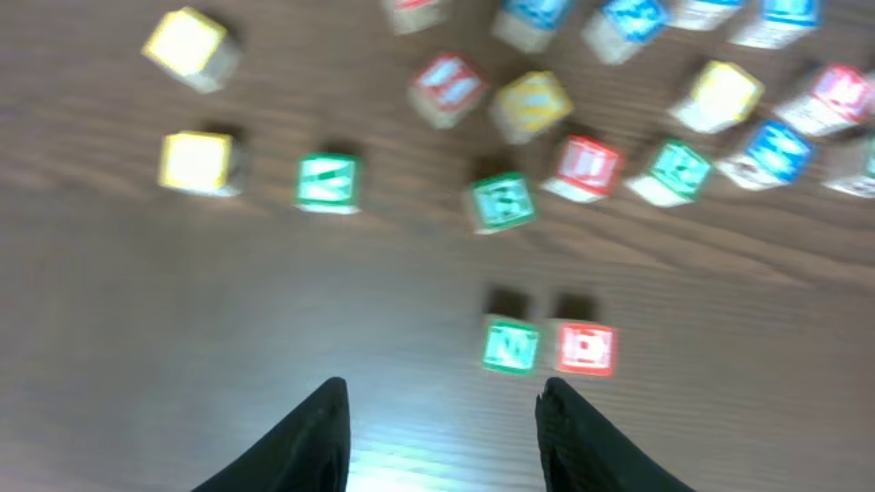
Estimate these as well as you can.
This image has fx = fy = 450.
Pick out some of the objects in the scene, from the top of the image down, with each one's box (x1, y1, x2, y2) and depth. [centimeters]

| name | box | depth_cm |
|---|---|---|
| red letter cube | [409, 53, 487, 128] | 26.7 |
| red letter cube | [543, 137, 622, 202] | 27.0 |
| green letter cube | [626, 139, 711, 208] | 27.6 |
| green letter cube | [297, 153, 361, 215] | 25.9 |
| green letter cube | [466, 172, 536, 234] | 26.8 |
| green letter cube | [483, 316, 540, 374] | 26.3 |
| red letter cube | [556, 321, 617, 376] | 26.6 |

